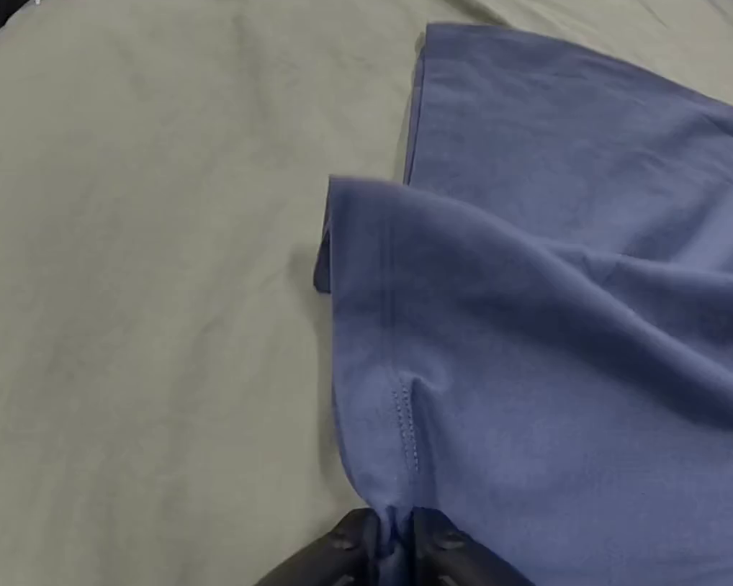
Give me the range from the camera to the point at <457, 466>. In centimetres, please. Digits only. 12.0
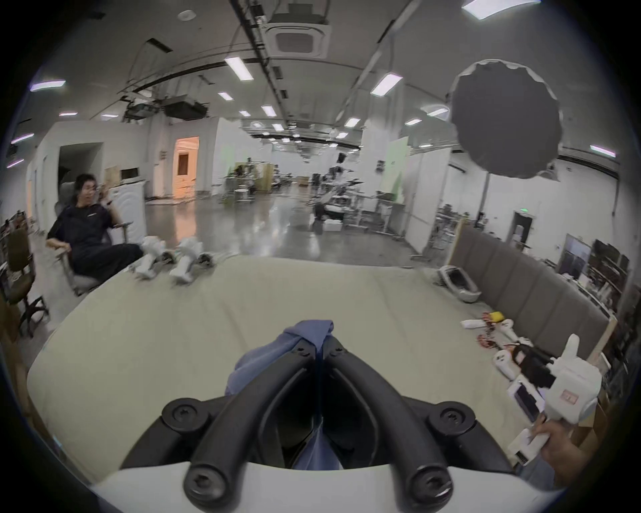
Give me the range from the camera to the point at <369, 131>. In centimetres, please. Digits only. 494.8
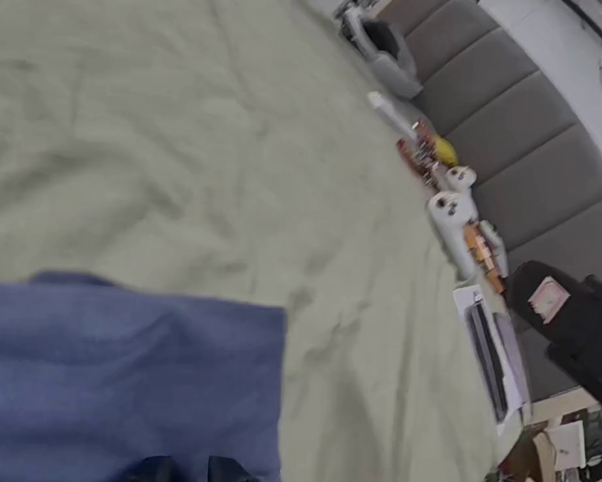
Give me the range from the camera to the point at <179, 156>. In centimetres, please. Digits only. 22.0
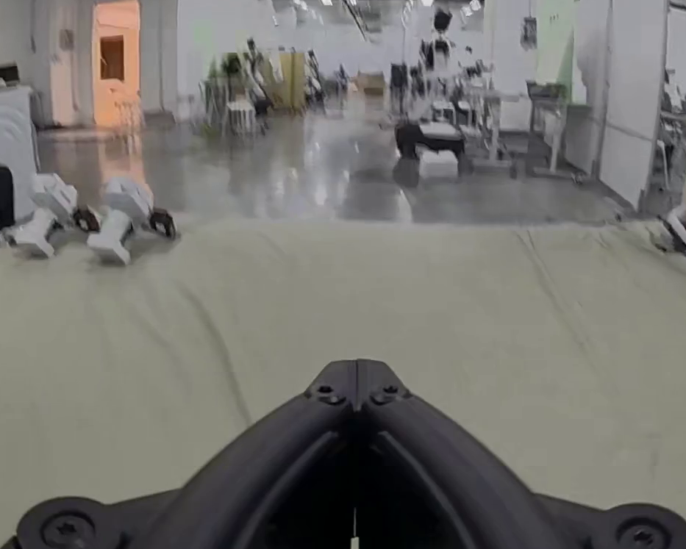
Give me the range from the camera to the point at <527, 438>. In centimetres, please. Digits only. 42.7
